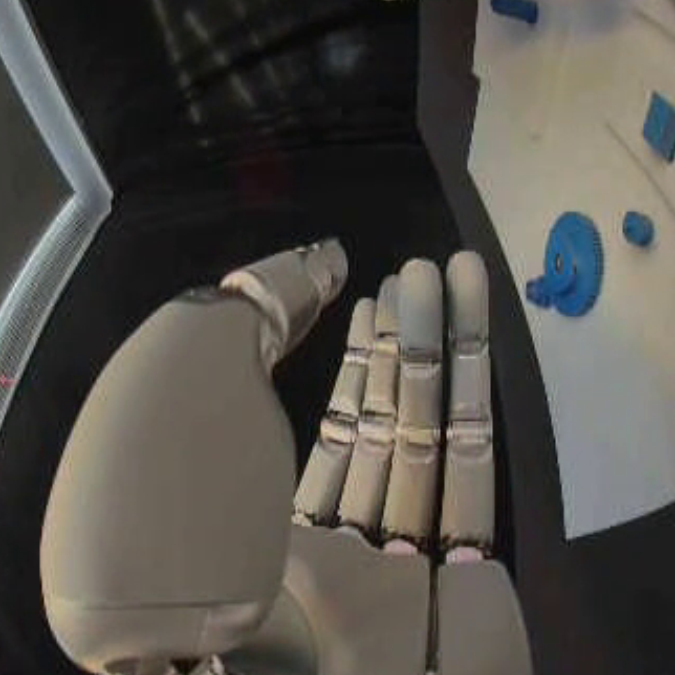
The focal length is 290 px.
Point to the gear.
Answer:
(569, 260)

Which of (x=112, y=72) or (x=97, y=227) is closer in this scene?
(x=112, y=72)

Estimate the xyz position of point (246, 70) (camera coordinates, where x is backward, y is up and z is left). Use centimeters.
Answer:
(-90.4, 85.9, 31.4)

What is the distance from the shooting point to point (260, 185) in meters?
1.08

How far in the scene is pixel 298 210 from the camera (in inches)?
38.97

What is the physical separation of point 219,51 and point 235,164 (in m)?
0.43

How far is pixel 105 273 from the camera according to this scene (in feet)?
3.28

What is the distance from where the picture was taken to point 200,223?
1032 mm

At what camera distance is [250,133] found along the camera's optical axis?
1.07 meters

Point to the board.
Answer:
[652,361]

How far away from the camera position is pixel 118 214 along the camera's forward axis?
1.19 metres

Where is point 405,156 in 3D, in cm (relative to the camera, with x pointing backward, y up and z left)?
(-106.2, 57.9, -29.1)

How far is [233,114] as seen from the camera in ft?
3.35

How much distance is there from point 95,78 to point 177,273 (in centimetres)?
100.4

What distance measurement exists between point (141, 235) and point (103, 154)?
2.016ft

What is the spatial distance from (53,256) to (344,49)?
155.9 cm

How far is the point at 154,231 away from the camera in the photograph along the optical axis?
1.06 m
